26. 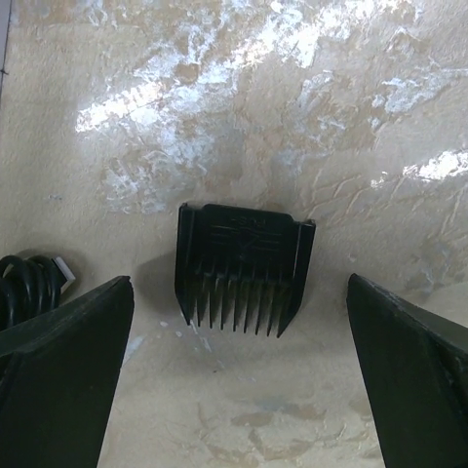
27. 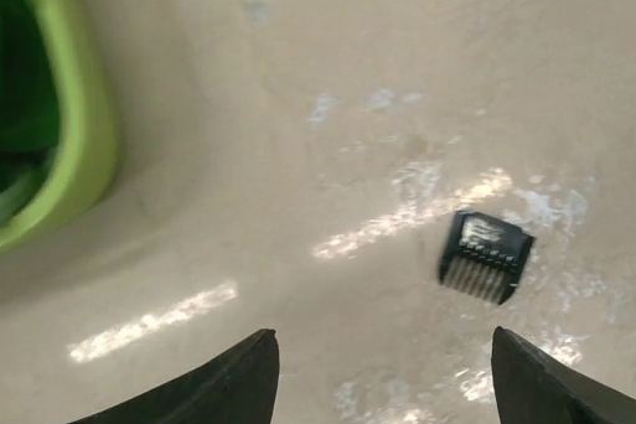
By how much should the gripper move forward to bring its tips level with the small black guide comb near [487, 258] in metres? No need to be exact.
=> 0.12
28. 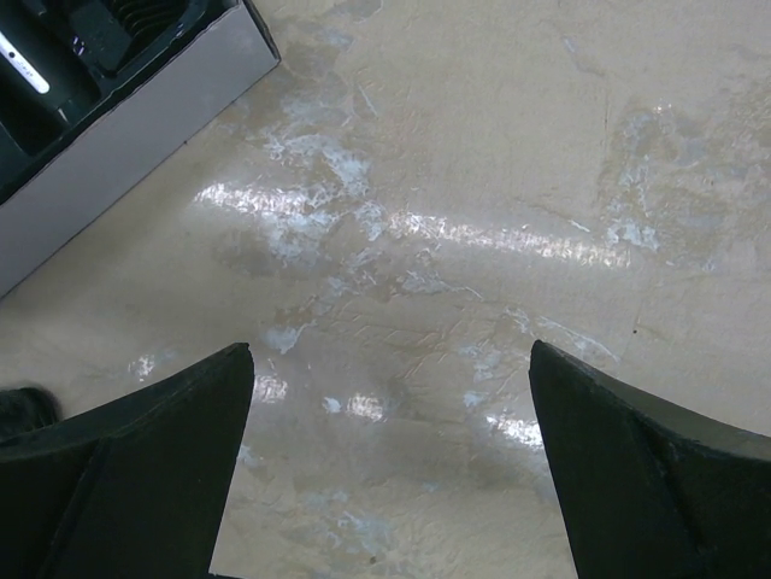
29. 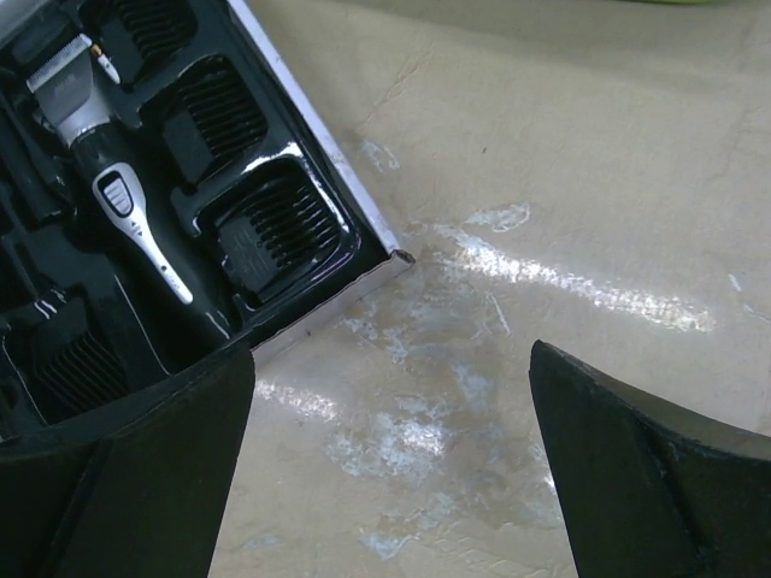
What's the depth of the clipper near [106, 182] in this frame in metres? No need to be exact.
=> 0.23
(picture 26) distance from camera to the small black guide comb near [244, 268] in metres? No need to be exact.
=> 0.15
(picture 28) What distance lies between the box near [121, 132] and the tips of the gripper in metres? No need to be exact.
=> 0.17
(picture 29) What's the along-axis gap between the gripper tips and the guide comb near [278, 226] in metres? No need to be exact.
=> 0.08
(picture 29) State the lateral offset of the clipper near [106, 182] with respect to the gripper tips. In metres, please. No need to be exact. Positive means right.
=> -0.14
